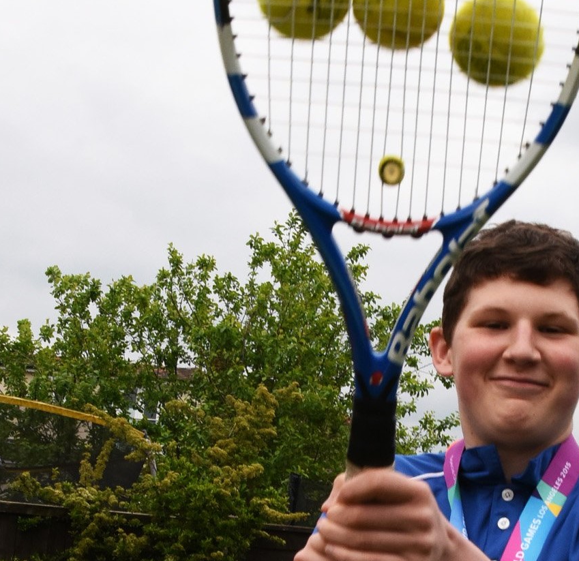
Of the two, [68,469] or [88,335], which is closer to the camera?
[68,469]

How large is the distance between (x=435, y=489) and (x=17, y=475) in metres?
10.0

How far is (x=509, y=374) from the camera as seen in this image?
1954mm

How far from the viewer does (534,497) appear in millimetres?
1976

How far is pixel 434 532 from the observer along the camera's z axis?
1424 millimetres

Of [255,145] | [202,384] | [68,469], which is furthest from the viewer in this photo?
[202,384]

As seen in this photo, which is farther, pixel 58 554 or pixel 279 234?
pixel 279 234

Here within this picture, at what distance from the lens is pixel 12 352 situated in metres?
27.1

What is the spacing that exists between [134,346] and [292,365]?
451cm

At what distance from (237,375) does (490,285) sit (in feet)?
76.0

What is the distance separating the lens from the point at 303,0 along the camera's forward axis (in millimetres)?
1882

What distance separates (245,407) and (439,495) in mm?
9432

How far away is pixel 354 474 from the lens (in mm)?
1434

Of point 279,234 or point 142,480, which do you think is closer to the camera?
point 142,480

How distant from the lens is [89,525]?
34.2ft

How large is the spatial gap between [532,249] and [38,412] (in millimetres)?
12728

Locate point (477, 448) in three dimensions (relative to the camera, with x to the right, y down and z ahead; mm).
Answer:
(321, 286, 2018)

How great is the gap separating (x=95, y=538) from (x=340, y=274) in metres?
9.26

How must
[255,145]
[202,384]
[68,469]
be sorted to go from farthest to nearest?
1. [202,384]
2. [68,469]
3. [255,145]

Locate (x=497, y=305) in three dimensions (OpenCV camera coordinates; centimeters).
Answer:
(35, 4, 201)

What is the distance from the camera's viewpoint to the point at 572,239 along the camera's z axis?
216 centimetres

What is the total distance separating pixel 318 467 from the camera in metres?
22.6

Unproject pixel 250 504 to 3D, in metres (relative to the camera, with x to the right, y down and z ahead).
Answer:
(-0.35, 1.99, 10.55)
